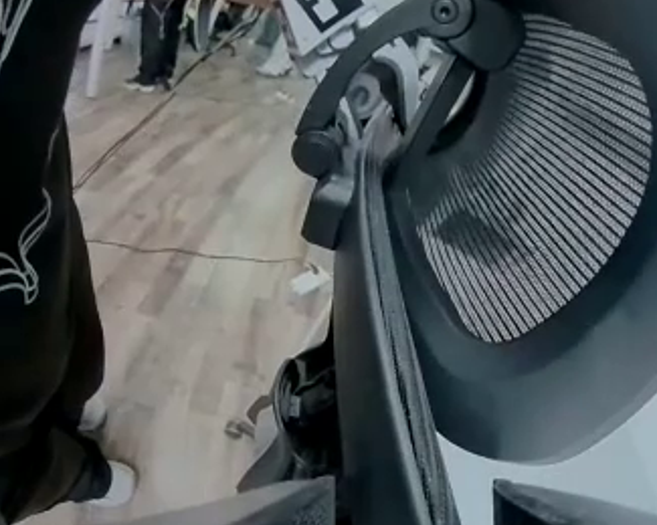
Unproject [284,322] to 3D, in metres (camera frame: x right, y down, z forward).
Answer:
(-0.191, 0.244, 1.293)

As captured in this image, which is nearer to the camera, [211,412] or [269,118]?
[211,412]

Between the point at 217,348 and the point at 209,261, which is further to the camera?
the point at 209,261

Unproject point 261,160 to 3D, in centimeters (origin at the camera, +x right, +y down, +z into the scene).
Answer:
(-45.5, -68.2, 212.4)

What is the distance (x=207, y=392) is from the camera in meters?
0.969

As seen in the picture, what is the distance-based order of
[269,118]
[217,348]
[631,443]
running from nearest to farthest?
1. [631,443]
2. [217,348]
3. [269,118]

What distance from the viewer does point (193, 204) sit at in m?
1.566

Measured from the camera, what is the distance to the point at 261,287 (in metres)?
1.375

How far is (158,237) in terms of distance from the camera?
1339mm

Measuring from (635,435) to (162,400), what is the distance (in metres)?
1.538

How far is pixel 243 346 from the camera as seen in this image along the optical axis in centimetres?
114.1

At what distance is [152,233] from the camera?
1.344 metres

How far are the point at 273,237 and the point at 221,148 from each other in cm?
84.2

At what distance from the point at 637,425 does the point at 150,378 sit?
63.22 inches

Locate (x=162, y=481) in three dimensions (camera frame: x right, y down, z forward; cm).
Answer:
(-51.5, 58.3, 72.7)

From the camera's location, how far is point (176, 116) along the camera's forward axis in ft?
6.942

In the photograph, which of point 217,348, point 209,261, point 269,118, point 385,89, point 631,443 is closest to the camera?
point 385,89

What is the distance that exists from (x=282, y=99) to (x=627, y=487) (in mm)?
3794

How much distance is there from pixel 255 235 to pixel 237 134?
1.063m

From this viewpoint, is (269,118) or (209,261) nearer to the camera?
(209,261)

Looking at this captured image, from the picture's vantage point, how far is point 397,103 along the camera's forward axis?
13.53 inches

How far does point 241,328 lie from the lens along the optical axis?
3.910 ft

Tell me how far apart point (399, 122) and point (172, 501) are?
1.034 metres
